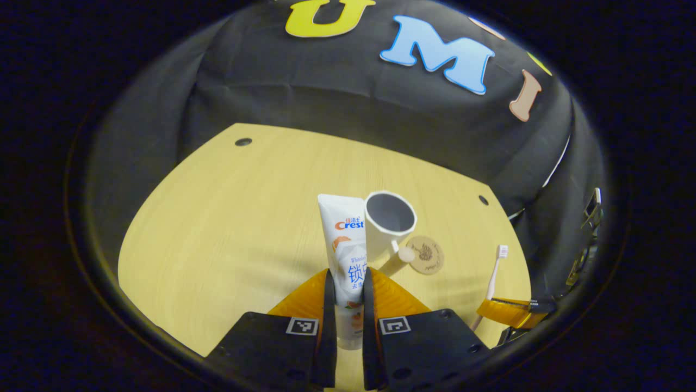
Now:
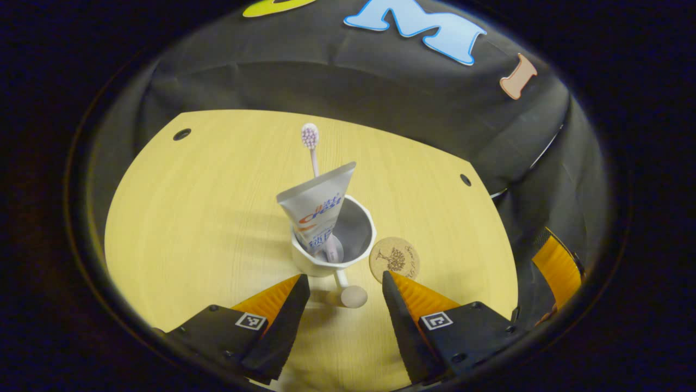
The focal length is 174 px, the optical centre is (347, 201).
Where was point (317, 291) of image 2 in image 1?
hidden
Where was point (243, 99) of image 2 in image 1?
[295, 121]
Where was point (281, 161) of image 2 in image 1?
[335, 176]
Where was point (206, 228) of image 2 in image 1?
[272, 218]
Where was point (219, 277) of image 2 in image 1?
[281, 257]
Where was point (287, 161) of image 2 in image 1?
[340, 177]
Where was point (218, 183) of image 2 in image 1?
[283, 187]
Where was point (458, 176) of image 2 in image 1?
[477, 197]
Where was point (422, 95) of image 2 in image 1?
[446, 125]
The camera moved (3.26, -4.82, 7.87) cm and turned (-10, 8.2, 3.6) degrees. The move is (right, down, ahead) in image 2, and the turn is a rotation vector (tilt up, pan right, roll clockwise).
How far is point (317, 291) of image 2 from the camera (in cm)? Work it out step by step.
In image 1: hidden, so can't triangulate
Estimated depth ≈ 19.8 cm
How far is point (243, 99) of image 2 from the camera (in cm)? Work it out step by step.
In image 1: (295, 121)
Lens distortion: too large to triangulate
Estimated depth ≈ 36.8 cm
